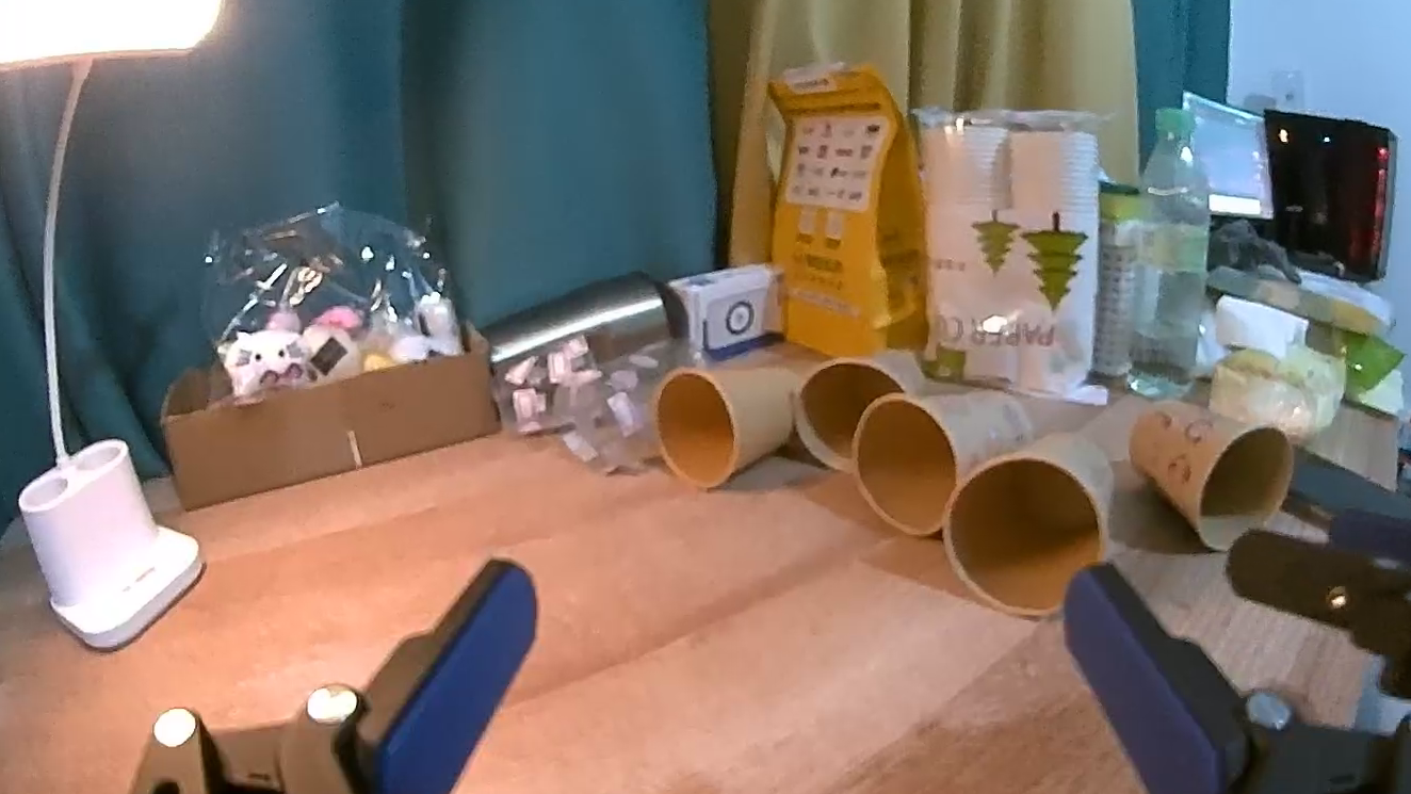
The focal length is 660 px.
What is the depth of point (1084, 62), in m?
0.786
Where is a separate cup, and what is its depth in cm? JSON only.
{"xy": [713, 414], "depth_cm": 39.1}
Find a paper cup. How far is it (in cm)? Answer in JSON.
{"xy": [1174, 447], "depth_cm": 30.8}
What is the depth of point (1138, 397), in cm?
49.2
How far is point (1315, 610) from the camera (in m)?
0.113
